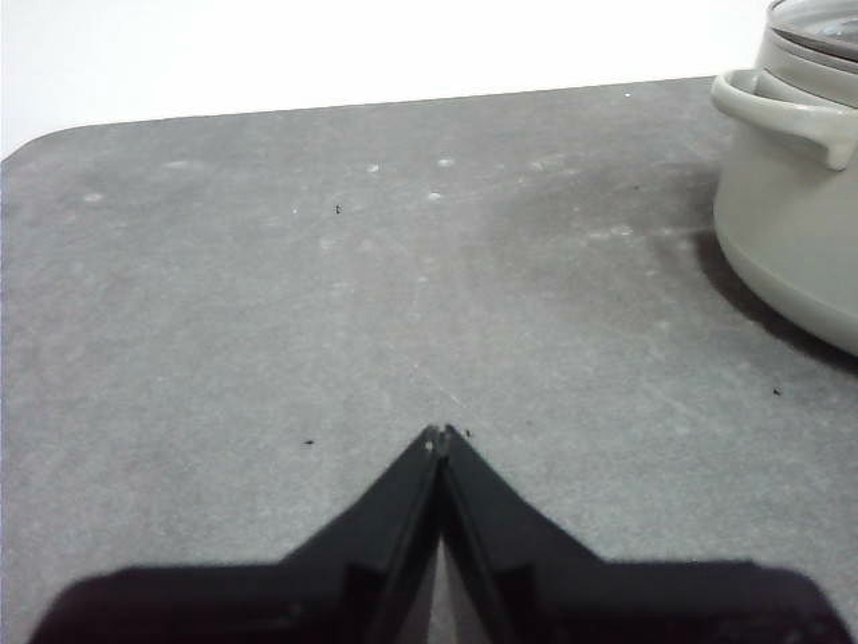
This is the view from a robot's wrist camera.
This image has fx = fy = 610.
How much more must the gripper move forward for its fingers to be level with the pot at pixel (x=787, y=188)? [inches]
7.1
left/right distance from the fingertips to the pot
[inches]
6.3 right
Self-check: in my camera frame, up or down to aim at the pot?
up
